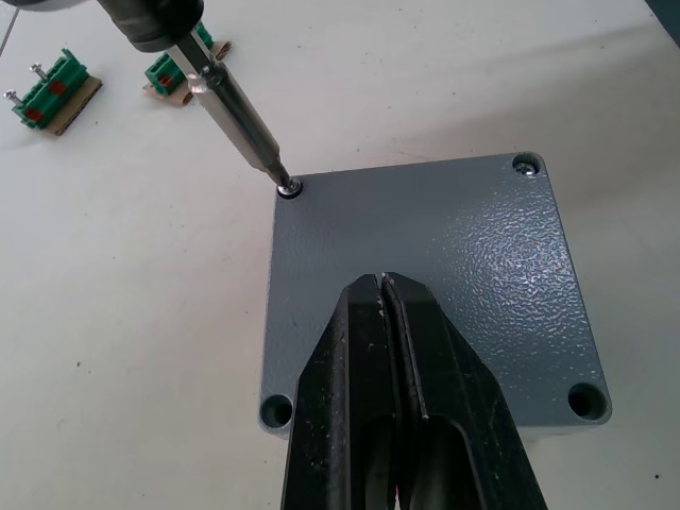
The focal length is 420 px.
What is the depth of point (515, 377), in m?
0.093
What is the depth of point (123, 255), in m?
0.195
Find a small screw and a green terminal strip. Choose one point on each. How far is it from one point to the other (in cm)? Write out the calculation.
Small screw: at (36, 68), depth ≈ 24.9 cm
Green terminal strip: at (38, 106), depth ≈ 23.5 cm
Offset in the image plane ≈ 3.0 cm
Depth offset = 24.9 - 23.5 = 1.4 cm
Total distance = √(offset in the image plane² + depth offset²) = √(3.0² + 1.4²) = 3.3 cm
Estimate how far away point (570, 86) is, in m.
0.199
